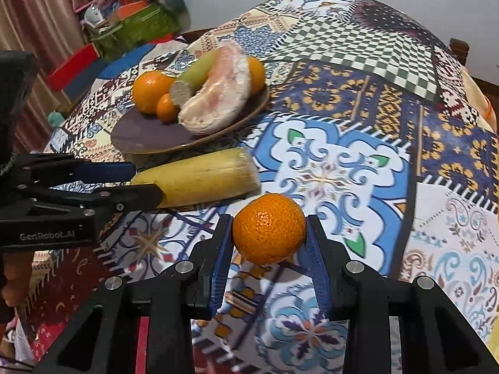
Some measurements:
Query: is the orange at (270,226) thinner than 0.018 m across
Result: nope
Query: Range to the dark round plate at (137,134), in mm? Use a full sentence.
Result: Seen from the camera, the dark round plate at (137,134) lies at a depth of 257 mm.
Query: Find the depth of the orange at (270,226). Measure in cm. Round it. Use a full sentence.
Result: In camera coordinates, the orange at (270,226) has a depth of 10 cm.
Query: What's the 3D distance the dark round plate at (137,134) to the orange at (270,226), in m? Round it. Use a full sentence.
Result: Going straight from the dark round plate at (137,134) to the orange at (270,226) covers 0.23 m.
